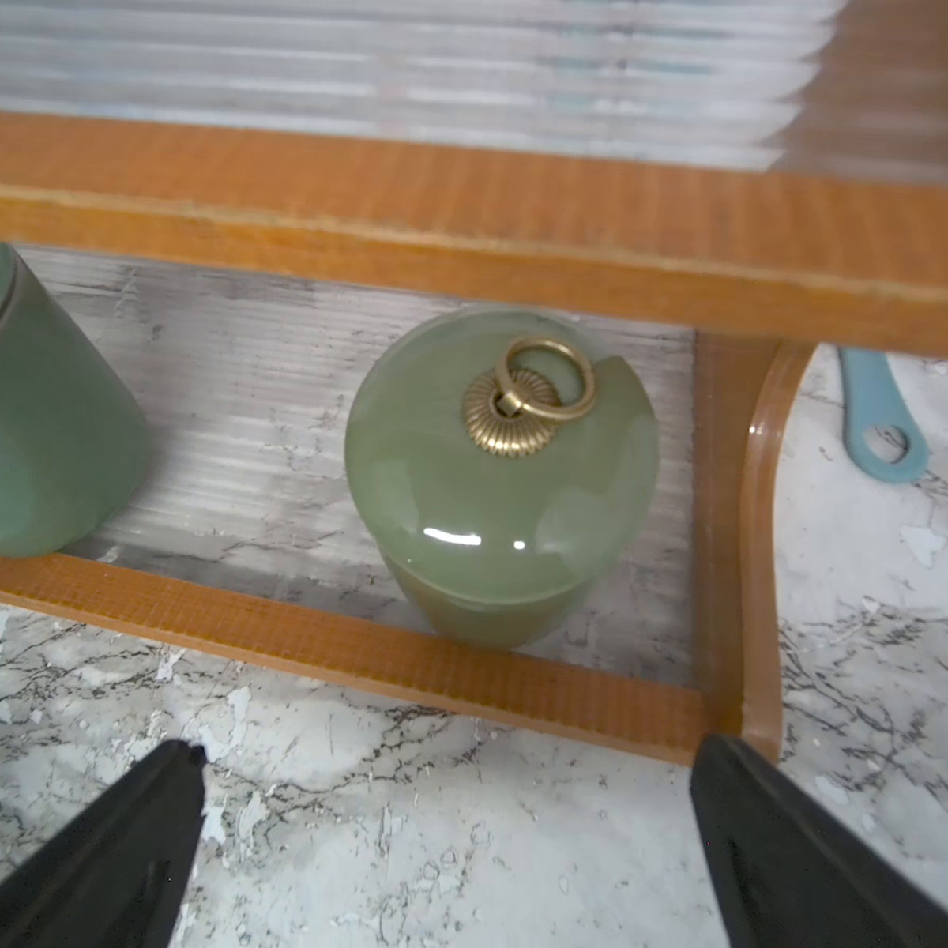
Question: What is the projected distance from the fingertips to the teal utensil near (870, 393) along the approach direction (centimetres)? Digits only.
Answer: 16.0

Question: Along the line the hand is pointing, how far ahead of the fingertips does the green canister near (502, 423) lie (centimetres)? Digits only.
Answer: 4.5

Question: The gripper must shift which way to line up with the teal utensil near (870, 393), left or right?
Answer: right

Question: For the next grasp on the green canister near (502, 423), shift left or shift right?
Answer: right

